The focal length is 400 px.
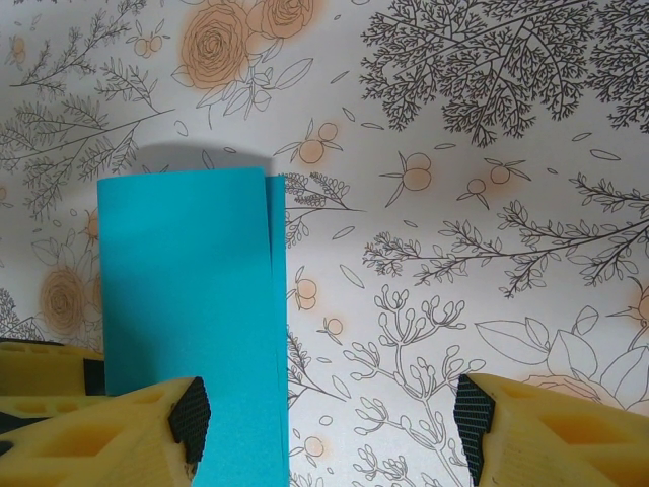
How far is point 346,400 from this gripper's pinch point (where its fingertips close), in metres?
0.082

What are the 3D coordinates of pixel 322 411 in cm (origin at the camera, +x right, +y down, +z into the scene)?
(-0.2, 7.3, 17.2)

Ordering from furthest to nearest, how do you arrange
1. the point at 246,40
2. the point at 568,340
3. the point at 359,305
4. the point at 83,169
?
the point at 83,169 > the point at 246,40 > the point at 359,305 > the point at 568,340

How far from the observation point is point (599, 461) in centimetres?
5.8

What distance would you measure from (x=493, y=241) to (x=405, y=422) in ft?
0.262

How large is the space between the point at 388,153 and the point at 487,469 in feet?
0.381

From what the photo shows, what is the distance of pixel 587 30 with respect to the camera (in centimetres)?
13.5

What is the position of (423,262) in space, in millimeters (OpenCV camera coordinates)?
(38, 8, 156)

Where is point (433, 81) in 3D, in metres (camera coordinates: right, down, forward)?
(0.042, -0.063, 0.154)

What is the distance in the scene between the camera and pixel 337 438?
0.557 ft

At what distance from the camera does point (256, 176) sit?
0.173 m

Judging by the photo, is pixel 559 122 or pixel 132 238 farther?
pixel 132 238

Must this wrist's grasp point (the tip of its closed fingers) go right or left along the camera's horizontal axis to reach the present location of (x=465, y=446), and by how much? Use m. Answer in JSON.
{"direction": "right", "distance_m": 0.031}

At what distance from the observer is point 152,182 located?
17.6 cm

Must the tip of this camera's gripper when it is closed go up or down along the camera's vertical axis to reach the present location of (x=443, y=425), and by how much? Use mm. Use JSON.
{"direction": "down", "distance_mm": 36}

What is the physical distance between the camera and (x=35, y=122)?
0.243 meters

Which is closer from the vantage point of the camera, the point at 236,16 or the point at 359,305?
the point at 359,305

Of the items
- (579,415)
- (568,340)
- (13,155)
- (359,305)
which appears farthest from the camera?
(13,155)

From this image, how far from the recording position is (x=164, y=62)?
0.671ft

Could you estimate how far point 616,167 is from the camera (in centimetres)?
13.2

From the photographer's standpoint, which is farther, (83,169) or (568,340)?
(83,169)

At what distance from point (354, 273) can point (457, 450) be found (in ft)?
0.260

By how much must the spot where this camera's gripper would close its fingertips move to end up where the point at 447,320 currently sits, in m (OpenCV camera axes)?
(0.045, -0.006, 0.060)

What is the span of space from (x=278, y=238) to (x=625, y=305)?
0.132 metres

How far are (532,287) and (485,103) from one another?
0.230 ft

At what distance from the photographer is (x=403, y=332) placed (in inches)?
6.27

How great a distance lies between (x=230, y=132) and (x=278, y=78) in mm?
34
